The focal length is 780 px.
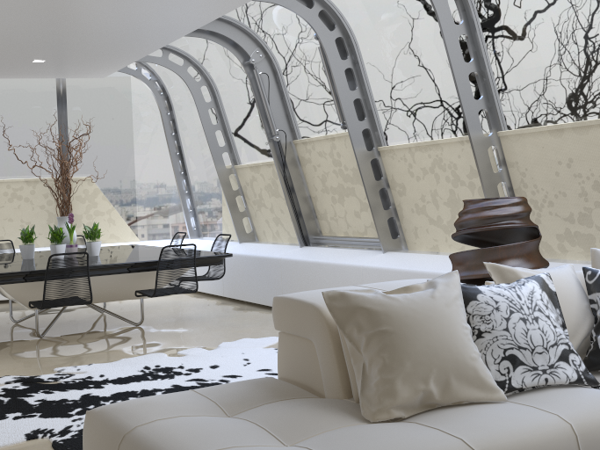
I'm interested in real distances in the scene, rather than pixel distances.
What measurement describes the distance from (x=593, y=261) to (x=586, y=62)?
6.13ft

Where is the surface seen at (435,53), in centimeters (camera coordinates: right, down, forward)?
(112, -142, 643)

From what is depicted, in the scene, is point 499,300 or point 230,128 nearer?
point 499,300

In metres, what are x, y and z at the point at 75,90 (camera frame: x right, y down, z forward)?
(-3.14, -1.87, 10.75)

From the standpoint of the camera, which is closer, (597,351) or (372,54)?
(597,351)

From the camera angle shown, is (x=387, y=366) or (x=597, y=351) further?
(x=597, y=351)

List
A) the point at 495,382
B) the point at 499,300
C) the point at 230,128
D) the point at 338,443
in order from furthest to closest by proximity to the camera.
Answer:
the point at 230,128 → the point at 499,300 → the point at 495,382 → the point at 338,443

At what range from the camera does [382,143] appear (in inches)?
291

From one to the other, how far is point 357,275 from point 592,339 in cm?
400

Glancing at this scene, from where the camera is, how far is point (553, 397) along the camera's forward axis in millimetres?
3044

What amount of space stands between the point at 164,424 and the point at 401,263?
4.37 m

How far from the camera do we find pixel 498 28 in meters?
5.80

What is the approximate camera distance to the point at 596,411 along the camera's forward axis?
292 cm

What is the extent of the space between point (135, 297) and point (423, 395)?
18.2 ft

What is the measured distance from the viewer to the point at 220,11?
6561 mm

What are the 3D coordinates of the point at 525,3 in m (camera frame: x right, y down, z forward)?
(1.60, -1.57, 5.52)

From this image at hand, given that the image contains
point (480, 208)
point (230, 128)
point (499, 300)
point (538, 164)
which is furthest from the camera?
point (230, 128)

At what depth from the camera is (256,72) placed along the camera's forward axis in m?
8.36

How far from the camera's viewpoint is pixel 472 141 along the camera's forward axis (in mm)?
5999

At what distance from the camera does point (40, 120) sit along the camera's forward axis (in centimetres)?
1079

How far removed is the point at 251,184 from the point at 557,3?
5.19 m

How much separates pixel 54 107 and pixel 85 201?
1.42m

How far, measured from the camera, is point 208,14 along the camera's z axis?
6.63 metres
